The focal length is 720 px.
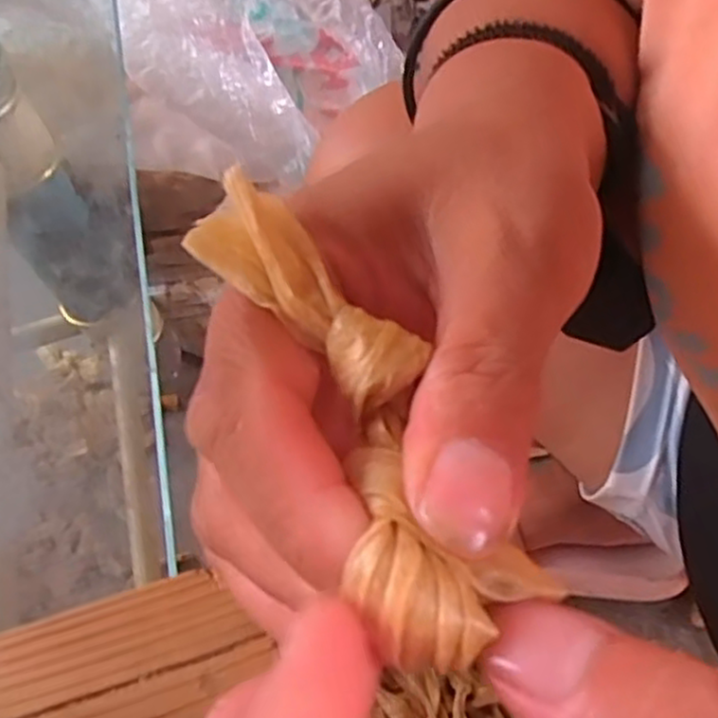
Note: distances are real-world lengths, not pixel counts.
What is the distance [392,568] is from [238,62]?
49.0cm

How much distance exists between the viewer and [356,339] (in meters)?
0.12

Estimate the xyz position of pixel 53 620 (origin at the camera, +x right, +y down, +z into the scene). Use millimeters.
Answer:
(-85, 73, 201)

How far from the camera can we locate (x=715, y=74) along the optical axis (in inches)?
8.08

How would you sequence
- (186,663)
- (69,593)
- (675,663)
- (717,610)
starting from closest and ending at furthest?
(675,663), (186,663), (69,593), (717,610)

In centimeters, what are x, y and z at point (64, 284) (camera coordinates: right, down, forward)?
(-25.9, -6.5, 63.7)

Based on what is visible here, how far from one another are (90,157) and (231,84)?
16.5cm

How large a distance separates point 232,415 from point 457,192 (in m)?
0.07

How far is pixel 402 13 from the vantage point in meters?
1.03

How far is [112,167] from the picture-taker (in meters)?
0.61

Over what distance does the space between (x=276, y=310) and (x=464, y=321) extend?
0.03 meters

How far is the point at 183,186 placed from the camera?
0.63 metres

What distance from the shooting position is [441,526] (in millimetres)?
102

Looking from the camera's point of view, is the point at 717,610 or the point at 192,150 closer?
the point at 717,610

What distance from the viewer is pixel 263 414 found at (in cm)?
10.9

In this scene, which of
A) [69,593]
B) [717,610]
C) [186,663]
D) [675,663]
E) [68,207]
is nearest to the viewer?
[675,663]

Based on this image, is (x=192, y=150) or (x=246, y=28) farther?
(x=192, y=150)

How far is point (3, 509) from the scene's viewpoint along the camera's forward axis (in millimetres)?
260

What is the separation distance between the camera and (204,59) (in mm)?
509

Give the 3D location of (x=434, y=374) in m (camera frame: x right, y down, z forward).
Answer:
(0.012, 0.003, 0.117)

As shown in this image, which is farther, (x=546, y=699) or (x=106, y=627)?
(x=106, y=627)

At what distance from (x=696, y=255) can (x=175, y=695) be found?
0.624ft
